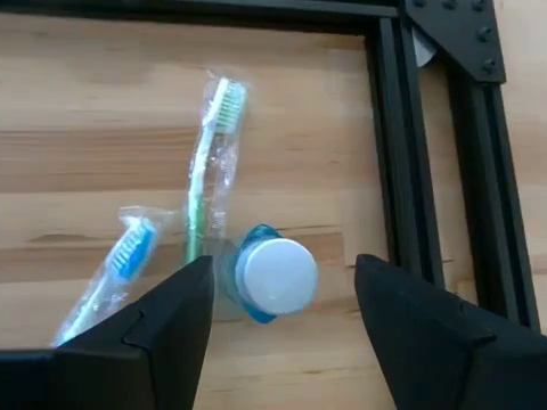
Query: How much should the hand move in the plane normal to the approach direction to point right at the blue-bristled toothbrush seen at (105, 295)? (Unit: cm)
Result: You'd move 8.2 cm left and 4.6 cm down.
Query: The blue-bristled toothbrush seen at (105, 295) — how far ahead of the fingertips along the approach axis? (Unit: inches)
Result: It's 2.0 in.
